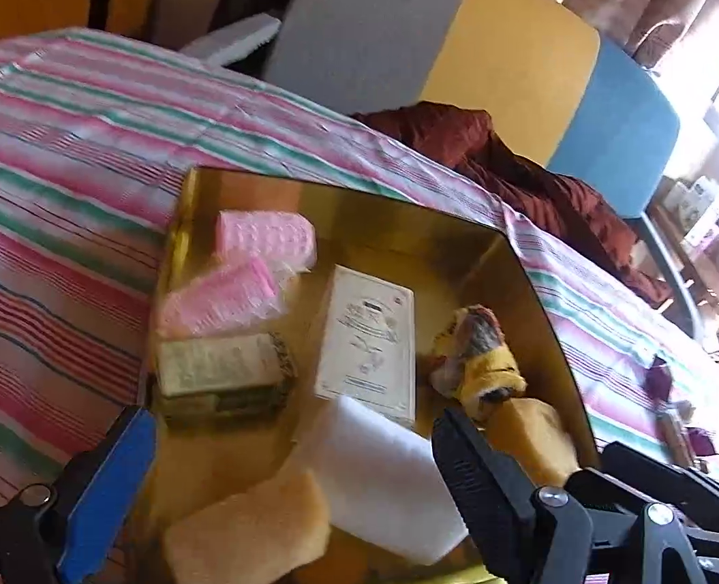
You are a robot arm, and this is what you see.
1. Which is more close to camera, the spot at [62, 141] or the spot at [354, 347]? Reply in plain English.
Comparing the spot at [62, 141] with the spot at [354, 347], the nearer to the camera is the spot at [354, 347].
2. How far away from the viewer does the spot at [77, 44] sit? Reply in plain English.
The distance between the lens and the spot at [77, 44] is 0.435 metres.
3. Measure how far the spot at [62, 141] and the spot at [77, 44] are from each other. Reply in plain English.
The straight-line distance between the spot at [62, 141] and the spot at [77, 44] is 0.292 metres.
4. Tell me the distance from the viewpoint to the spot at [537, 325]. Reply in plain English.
The depth at the spot at [537, 325] is 0.316 metres.
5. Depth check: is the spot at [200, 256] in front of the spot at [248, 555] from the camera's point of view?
no
